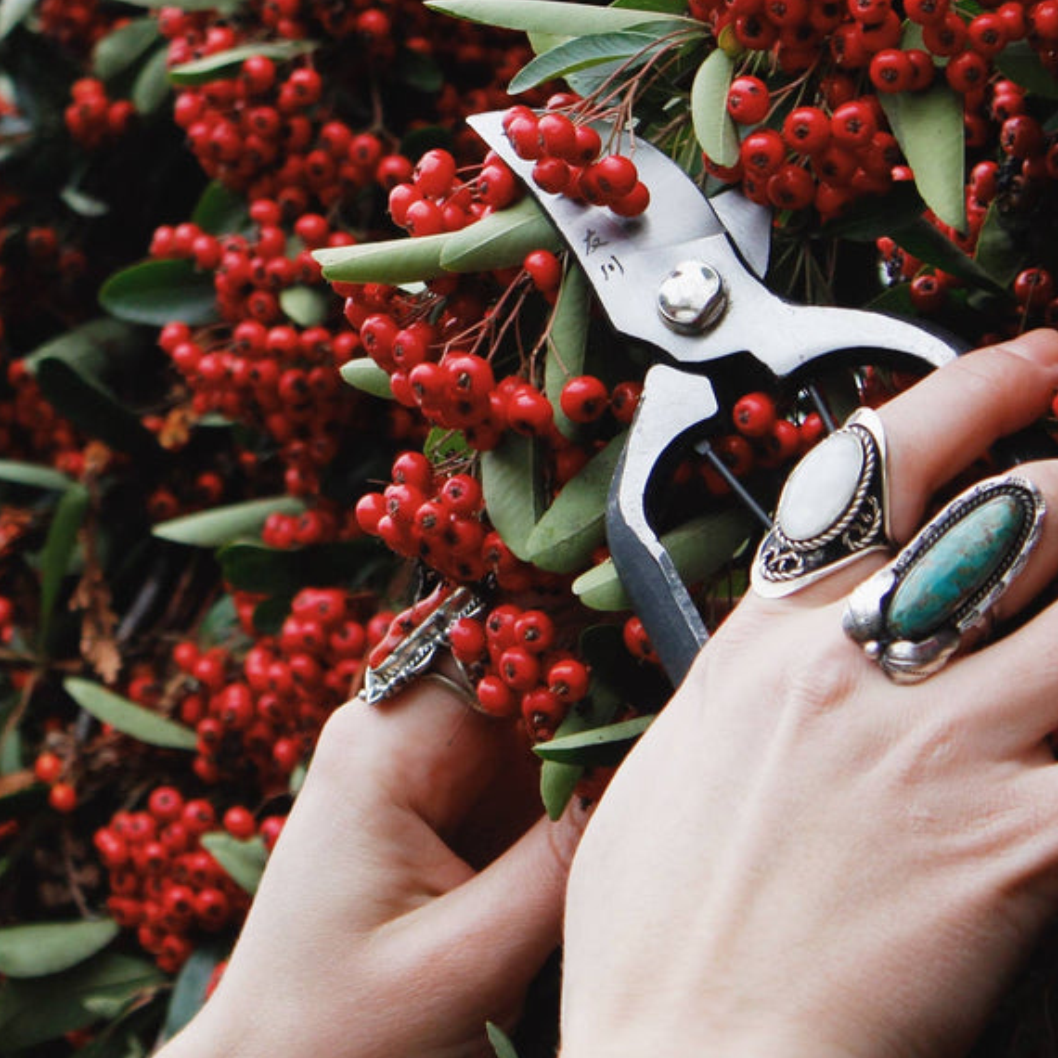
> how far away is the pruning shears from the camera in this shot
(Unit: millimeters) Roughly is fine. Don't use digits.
four hundred twenty-seven millimetres
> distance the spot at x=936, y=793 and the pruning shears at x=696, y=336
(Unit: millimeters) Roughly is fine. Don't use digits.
one hundred one millimetres
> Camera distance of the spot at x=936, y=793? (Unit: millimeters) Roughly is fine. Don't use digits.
three hundred seventy-three millimetres
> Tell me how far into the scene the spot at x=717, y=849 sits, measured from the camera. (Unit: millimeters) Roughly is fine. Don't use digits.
three hundred eighty millimetres
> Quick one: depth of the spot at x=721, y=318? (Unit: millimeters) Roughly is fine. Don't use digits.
four hundred twenty-six millimetres
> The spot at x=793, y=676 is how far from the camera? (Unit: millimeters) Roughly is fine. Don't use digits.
three hundred eighty-four millimetres
